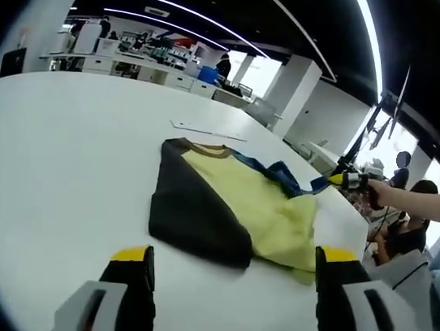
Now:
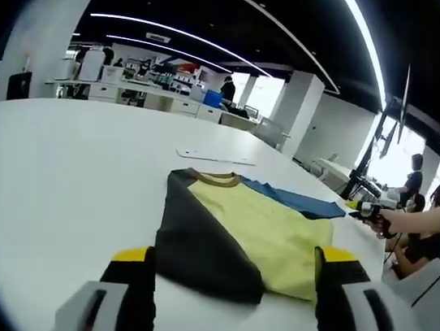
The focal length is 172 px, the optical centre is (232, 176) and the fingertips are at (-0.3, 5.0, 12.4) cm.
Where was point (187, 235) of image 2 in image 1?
[180, 198]
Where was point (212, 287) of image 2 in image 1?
[204, 248]
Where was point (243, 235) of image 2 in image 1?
[233, 202]
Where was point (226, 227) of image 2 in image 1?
[218, 193]
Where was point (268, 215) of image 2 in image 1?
[257, 186]
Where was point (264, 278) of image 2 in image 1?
[253, 244]
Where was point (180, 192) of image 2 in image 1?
[174, 159]
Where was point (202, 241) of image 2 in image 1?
[195, 204]
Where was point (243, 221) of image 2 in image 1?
[234, 190]
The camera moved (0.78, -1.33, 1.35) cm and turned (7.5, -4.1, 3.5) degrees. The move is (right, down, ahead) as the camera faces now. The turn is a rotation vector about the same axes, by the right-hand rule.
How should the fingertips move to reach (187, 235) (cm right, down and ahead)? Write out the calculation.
Same point in image 1: (180, 198)
Lens distortion: too large to triangulate
Depth by eye ≈ 20.1 cm
Right of the camera ≈ -5.7 cm
Down from the camera ≈ 7.4 cm
From the fingertips = (right, down, depth) - fingertips = (-5.7, 7.4, 20.1) - (-0.3, 5.0, 12.4) = (-5.4, 2.4, 7.7) cm
Would the fingertips close on that exact spot? no
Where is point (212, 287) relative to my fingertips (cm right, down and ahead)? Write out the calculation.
Same point in image 1: (204, 248)
Lens distortion: too large to triangulate
Depth by eye ≈ 15.6 cm
Right of the camera ≈ -2.2 cm
Down from the camera ≈ 11.9 cm
From the fingertips = (right, down, depth) - fingertips = (-2.2, 11.9, 15.6) - (-0.3, 5.0, 12.4) = (-1.9, 6.9, 3.2) cm
Would the fingertips close on that exact spot? no
